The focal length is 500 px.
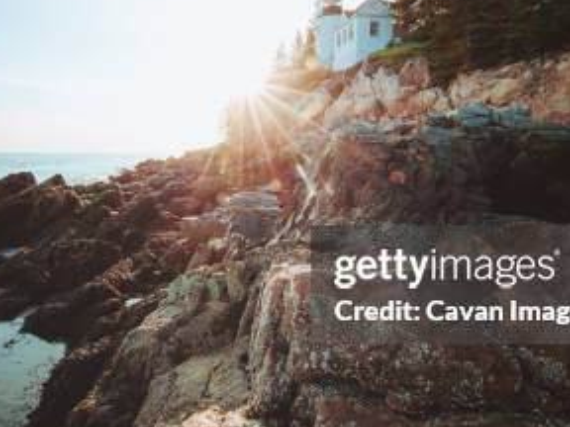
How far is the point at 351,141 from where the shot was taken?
362 inches

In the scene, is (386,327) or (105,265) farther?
(105,265)

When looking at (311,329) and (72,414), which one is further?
(72,414)

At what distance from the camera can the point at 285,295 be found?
7073 mm

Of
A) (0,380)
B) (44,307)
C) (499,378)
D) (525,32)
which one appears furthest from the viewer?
(525,32)

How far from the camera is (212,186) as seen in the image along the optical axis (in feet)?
105

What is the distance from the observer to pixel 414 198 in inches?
321

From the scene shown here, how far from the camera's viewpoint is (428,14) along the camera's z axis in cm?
4138

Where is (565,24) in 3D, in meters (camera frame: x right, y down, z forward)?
(13.71, -9.67, 26.76)

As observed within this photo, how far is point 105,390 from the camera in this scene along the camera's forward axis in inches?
343

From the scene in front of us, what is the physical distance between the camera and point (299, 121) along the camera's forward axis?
5090 cm

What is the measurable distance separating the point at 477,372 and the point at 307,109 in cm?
4765

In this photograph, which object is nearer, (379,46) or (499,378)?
(499,378)

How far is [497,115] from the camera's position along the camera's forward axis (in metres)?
10.8

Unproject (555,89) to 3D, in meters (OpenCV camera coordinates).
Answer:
(12.54, -6.10, 25.76)

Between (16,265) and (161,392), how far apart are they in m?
12.0

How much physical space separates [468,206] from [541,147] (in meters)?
2.06

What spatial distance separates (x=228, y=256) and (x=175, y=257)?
217 inches

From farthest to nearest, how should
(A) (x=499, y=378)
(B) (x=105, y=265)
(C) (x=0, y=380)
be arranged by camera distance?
(B) (x=105, y=265) > (C) (x=0, y=380) > (A) (x=499, y=378)

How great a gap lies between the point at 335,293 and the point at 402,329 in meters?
0.95

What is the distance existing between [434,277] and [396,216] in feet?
4.96

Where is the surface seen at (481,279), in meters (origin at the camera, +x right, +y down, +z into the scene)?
(2.22, 0.72, 6.48)

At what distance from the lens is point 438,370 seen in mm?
5703
